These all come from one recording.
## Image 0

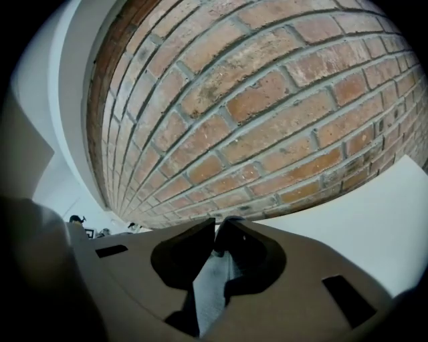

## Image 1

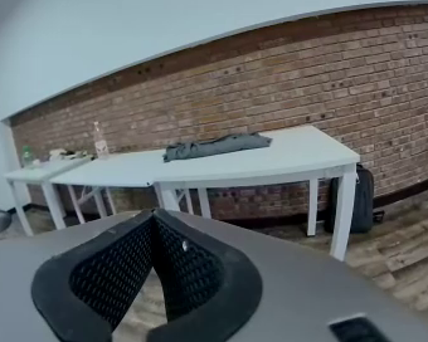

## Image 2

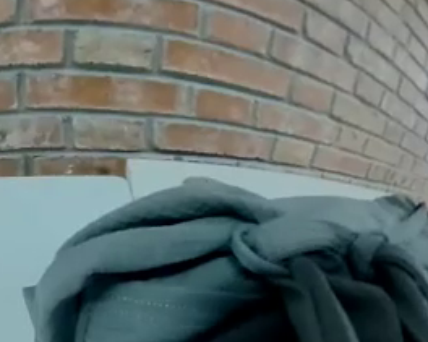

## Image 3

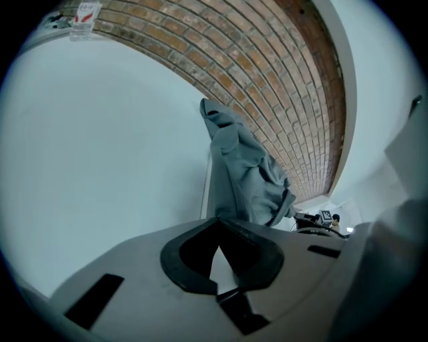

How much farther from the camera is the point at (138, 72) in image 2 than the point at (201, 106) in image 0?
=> 18.5 cm
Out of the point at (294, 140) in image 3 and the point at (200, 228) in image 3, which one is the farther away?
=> The point at (294, 140) in image 3
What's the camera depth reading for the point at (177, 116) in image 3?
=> Around 19.3 cm
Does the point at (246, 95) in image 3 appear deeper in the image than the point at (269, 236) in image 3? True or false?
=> True
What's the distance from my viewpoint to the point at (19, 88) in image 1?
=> Around 127.3 cm
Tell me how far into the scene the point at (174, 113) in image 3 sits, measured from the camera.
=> Around 19.0 cm
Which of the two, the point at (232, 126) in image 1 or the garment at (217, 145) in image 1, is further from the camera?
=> The point at (232, 126) in image 1
